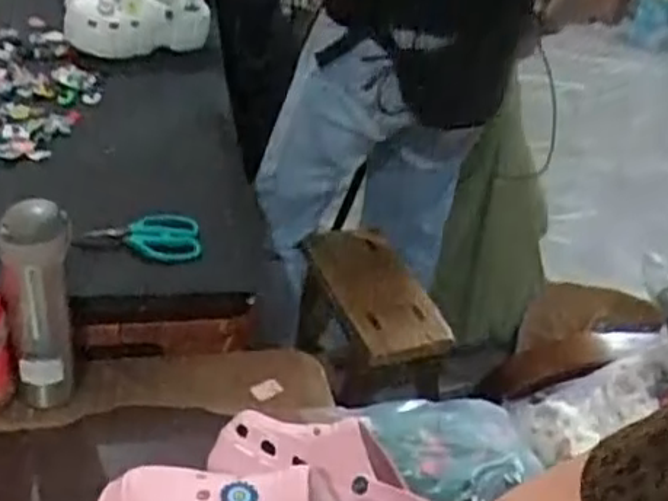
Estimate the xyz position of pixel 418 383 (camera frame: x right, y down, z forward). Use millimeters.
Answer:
(226, 357, 2225)

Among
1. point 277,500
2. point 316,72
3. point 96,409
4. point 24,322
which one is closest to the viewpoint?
point 277,500

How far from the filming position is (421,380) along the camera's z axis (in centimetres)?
221.3

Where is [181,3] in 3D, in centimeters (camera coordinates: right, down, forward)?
(-30.0, -48.4, 161.6)

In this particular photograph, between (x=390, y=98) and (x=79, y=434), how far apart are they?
0.779 metres

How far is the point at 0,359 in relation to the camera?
0.929 m

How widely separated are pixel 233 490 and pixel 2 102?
96.5cm

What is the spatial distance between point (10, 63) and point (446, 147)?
84.6 centimetres

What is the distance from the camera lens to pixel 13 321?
880 mm

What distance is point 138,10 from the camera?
62.53 inches

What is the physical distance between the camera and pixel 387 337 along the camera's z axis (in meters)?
1.491

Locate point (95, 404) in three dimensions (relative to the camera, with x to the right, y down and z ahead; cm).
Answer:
(-28.2, 18.1, 96.9)

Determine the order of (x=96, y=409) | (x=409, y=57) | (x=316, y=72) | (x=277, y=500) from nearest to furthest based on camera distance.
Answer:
(x=277, y=500)
(x=96, y=409)
(x=409, y=57)
(x=316, y=72)

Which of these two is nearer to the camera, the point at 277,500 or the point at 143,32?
the point at 277,500

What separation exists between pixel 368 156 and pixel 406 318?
34.5cm

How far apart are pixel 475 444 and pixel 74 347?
479 mm

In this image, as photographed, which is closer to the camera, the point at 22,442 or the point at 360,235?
the point at 22,442

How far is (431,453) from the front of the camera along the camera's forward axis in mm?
853

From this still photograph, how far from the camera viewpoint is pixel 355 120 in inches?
59.12

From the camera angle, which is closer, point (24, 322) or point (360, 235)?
point (24, 322)

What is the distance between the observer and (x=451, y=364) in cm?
230.5

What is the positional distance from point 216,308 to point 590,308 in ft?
3.754

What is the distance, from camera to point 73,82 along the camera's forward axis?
1.428 metres
